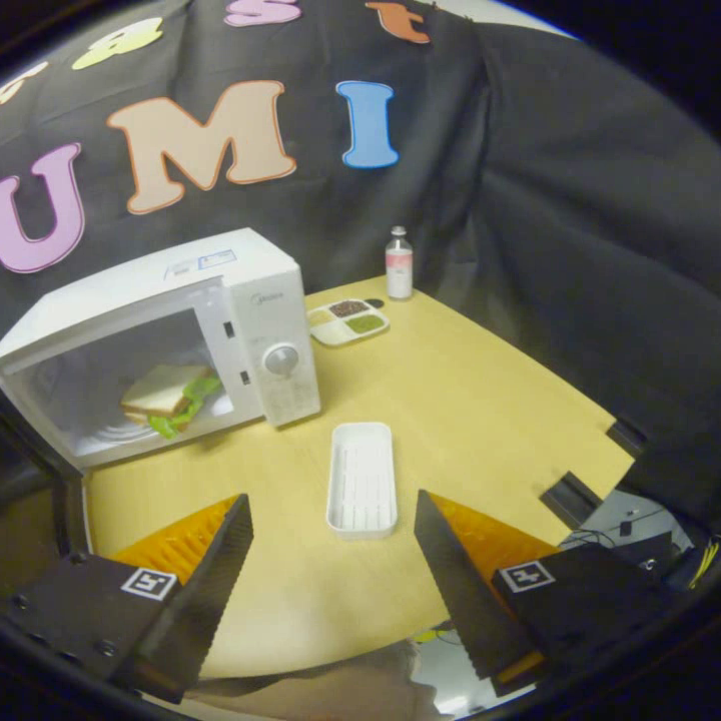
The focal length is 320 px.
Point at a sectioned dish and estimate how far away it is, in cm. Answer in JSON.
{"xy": [346, 319], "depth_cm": 65.6}
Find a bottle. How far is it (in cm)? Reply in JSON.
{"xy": [399, 264], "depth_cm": 65.7}
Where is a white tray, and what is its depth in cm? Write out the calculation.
Position in the image: (363, 478)
Opposite edges: (329, 480), (395, 480)
Size in pixels = 395 - 329 = 66 px
True size ≈ 7.8 cm
Distance = focal length · true size / size in pixels = 320 · 7.8 / 66 = 37.8 cm
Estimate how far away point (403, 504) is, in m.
0.34
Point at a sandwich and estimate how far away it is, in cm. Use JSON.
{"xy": [166, 396], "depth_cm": 39.9}
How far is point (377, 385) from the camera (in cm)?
51.0
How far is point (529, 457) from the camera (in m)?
0.35
